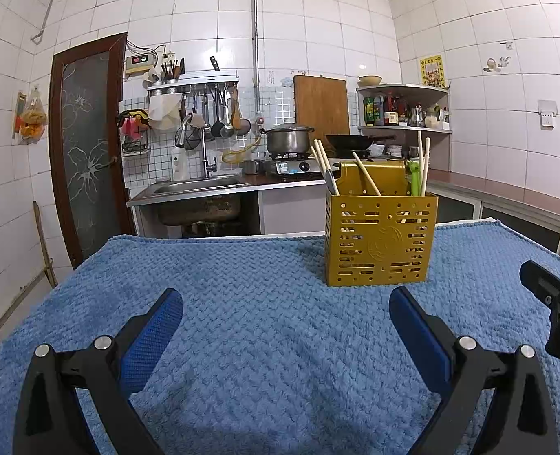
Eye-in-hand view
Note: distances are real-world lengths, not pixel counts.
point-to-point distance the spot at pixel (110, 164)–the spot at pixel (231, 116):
2.9 ft
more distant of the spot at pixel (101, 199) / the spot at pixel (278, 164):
The spot at pixel (101, 199)
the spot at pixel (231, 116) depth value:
4.8 ft
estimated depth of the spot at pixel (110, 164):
4.5 ft
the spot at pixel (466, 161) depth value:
4.6 ft
